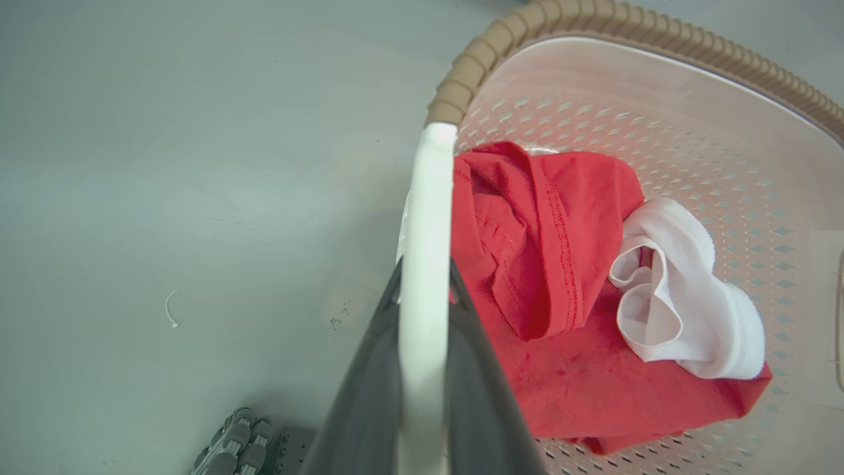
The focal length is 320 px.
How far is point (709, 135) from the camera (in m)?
0.19
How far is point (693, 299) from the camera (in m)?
0.18
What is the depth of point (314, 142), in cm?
34.7
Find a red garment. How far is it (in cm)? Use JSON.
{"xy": [547, 264], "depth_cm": 16.6}
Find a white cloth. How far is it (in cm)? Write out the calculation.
Location: (672, 296)
Endpoints: (624, 338), (718, 278)
Apparent size = √((718 - 624)² + (338 - 278)²) = 112 px
Actual size ≈ 5.9 cm
Distance = focal length × actual size / apparent size = 320 × 5.9 / 112 = 16.9 cm
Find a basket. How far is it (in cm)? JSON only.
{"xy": [659, 125], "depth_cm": 18.5}
